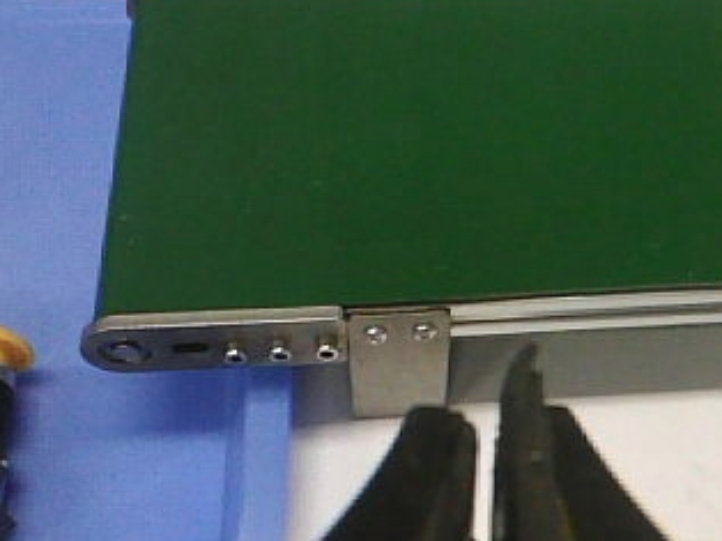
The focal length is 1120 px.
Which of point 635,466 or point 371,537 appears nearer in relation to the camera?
point 371,537

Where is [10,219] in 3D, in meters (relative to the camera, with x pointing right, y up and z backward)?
(-0.137, 0.020, -0.467)

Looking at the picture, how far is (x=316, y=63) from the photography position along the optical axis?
0.422 metres

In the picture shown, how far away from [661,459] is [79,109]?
0.927 feet

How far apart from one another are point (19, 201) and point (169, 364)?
0.441ft

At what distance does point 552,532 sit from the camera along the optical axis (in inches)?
3.46

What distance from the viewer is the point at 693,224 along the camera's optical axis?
373 millimetres

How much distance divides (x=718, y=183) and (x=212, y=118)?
180 millimetres

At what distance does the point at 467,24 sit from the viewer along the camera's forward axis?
431mm

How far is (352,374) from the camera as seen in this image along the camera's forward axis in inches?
15.21

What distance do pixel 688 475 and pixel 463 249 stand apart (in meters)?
0.118

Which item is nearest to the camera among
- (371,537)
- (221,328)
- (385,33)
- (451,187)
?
(371,537)

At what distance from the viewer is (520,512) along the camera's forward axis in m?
0.095

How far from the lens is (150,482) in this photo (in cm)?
40.0

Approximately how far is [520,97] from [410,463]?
1.051ft

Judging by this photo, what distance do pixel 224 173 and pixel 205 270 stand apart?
0.040 meters

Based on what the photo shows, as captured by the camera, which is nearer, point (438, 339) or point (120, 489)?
point (438, 339)

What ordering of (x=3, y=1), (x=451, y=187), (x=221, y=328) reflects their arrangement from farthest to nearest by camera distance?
(x=3, y=1) > (x=451, y=187) > (x=221, y=328)

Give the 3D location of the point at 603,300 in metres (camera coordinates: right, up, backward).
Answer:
(0.079, -0.010, -0.362)

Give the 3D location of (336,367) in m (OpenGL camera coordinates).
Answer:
(-0.009, -0.036, -0.426)

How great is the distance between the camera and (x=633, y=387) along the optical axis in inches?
16.41

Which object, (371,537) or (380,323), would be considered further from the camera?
(380,323)

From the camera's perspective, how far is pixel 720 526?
0.384 m
